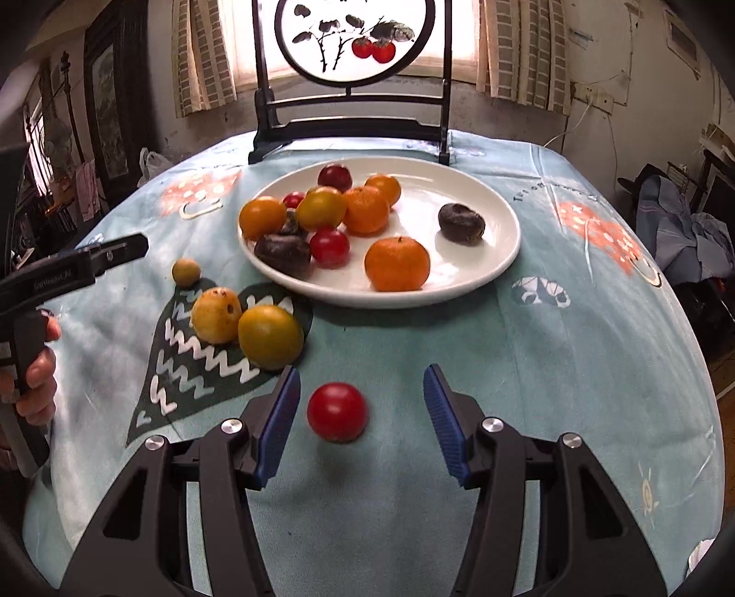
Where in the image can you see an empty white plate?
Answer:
not in frame
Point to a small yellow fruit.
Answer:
[185, 271]
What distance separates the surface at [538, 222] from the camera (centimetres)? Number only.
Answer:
25.5
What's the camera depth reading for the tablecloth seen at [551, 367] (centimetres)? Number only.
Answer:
14.4
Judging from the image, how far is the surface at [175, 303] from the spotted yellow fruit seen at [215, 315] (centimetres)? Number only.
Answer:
8.4
